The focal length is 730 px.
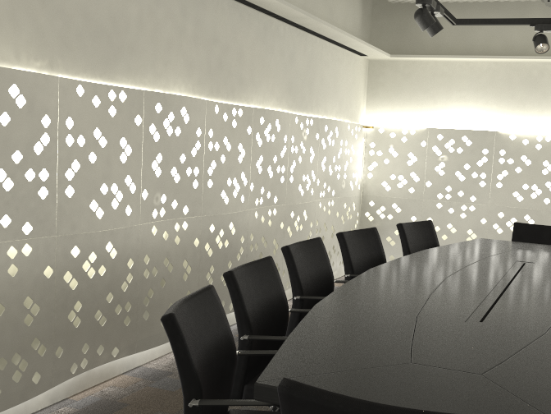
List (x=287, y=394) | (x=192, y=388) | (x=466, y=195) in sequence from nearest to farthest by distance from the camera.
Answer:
(x=287, y=394) < (x=192, y=388) < (x=466, y=195)

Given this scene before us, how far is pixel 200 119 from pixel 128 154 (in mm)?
597

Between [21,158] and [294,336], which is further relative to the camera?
[21,158]

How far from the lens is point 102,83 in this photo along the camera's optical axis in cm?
336

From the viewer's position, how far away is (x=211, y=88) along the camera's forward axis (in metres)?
4.25

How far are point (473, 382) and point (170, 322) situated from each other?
757 millimetres

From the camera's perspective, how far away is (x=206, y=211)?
419 cm

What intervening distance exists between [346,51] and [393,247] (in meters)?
1.85

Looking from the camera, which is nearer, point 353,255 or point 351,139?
point 353,255

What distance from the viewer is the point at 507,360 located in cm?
191

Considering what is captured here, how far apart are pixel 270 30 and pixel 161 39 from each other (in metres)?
1.32

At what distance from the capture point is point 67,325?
3.19m

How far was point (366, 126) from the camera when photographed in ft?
22.1

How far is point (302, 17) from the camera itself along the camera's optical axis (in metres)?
4.82

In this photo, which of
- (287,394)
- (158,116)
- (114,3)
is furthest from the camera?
(158,116)

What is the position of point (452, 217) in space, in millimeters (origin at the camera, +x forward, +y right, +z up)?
(6528, 1604, -92)

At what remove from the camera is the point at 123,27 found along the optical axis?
3.47 metres

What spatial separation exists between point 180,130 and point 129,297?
915mm

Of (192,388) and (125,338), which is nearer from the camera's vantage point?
(192,388)

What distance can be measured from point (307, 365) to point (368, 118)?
5365 millimetres

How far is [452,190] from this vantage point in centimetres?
652

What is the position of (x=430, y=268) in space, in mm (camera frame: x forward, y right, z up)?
(3366, 724, -286)

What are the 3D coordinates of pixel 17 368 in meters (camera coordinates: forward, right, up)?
(2.91, -1.02, -0.64)
